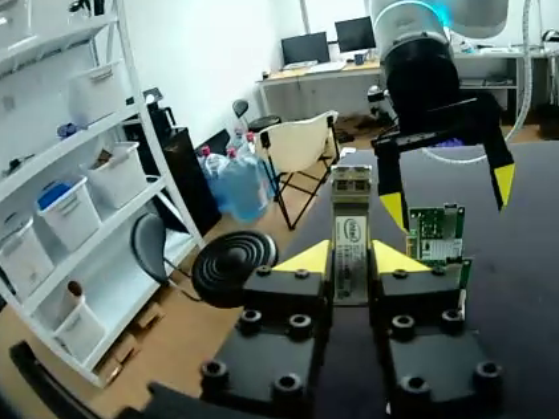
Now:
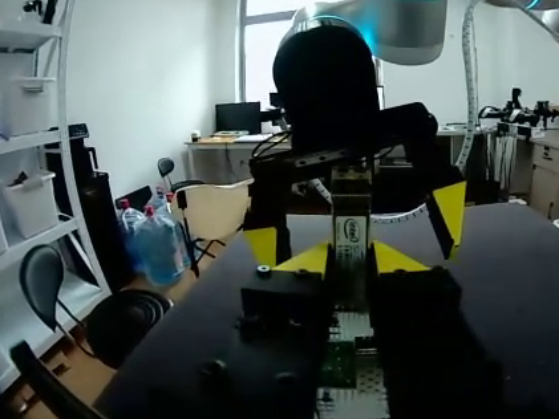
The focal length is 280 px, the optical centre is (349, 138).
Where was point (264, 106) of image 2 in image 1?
[331, 36]
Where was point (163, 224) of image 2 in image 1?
[247, 164]
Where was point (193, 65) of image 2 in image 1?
[252, 7]
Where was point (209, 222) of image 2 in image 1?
[292, 156]
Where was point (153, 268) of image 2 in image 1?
[238, 206]
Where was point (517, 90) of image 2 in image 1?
out of view
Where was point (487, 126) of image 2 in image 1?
[551, 49]
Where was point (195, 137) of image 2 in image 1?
[266, 74]
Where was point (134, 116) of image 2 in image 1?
[202, 67]
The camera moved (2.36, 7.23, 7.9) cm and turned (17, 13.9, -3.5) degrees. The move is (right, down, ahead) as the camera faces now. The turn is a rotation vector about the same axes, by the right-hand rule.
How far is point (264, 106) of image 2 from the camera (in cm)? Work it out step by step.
In image 1: (331, 36)
Lens distortion: too large to triangulate
Depth by eye ~ 321.2 cm
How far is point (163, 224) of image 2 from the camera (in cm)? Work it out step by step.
In image 1: (247, 164)
Lens distortion: too large to triangulate
Depth by eye ~ 133.6 cm
